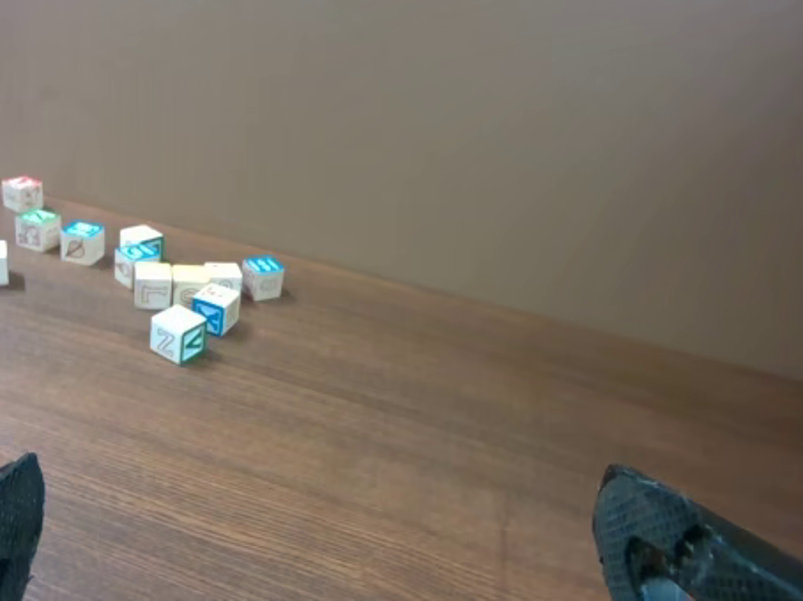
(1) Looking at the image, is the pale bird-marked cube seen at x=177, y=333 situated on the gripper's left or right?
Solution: left
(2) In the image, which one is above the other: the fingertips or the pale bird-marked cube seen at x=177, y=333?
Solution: the pale bird-marked cube seen at x=177, y=333
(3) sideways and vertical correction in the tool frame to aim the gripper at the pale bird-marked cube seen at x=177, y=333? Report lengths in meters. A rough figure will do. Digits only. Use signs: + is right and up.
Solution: -0.11, -0.14
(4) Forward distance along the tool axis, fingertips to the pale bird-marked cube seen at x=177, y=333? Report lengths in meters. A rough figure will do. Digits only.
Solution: 0.29
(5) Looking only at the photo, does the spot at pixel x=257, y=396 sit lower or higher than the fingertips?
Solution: higher
